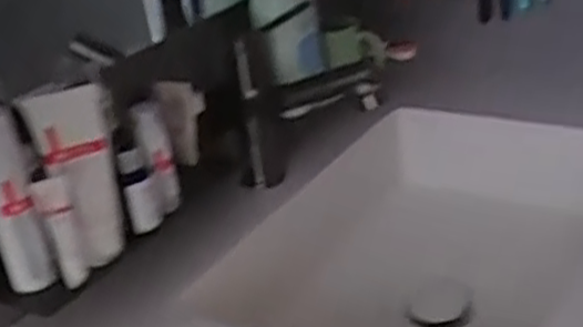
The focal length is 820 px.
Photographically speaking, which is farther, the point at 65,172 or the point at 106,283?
the point at 106,283

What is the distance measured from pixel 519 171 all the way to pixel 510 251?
0.389ft

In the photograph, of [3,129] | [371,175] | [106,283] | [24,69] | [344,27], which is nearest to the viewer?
[3,129]

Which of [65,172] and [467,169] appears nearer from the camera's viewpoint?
[65,172]

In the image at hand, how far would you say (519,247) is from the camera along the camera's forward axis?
1.10m

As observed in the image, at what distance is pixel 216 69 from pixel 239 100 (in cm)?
4.4

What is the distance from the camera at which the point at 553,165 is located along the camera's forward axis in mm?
1024

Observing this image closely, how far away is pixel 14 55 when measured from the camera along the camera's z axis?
5.254 ft

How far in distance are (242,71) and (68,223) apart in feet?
0.92

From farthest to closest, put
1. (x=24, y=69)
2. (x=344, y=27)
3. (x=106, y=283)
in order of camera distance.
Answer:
(x=24, y=69) → (x=344, y=27) → (x=106, y=283)

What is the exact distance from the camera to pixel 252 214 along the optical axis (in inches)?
39.33

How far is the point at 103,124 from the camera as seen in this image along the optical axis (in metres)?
0.72

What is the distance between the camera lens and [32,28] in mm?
1496

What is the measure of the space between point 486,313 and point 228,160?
0.35 meters

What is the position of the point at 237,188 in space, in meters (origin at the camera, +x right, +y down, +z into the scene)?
(-0.063, 0.030, 0.975)

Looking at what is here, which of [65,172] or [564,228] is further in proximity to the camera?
[564,228]

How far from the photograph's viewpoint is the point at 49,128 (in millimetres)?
691

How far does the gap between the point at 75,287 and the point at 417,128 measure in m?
0.53

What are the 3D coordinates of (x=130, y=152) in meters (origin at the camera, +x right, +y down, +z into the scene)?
(-0.145, -0.010, 0.747)

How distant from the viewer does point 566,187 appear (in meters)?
1.06

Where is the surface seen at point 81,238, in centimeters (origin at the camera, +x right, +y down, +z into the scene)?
(-18.1, 6.5, 71.6)

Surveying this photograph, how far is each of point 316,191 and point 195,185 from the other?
0.23m

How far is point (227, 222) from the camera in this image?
1.01 meters
